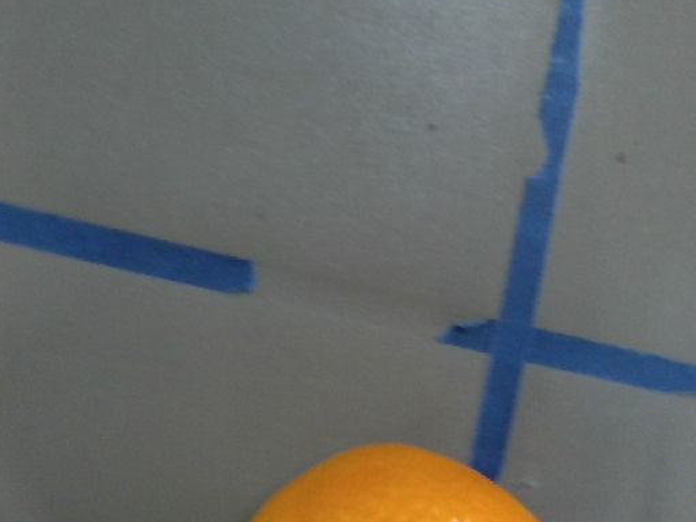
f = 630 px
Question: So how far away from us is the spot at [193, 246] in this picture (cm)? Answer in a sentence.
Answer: The z-distance from the camera to the spot at [193, 246] is 16.5cm.

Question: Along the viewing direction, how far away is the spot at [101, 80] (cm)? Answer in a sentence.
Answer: The camera's distance to the spot at [101, 80] comes out to 16.4cm.

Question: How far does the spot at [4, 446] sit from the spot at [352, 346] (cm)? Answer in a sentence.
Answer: From the spot at [352, 346] to the spot at [4, 446] it is 9.2cm.

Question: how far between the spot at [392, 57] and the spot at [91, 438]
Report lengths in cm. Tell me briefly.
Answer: Straight-line distance, the spot at [392, 57] to the spot at [91, 438]: 12.9cm.

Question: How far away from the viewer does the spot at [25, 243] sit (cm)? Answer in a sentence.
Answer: The spot at [25, 243] sits 16.0cm from the camera.

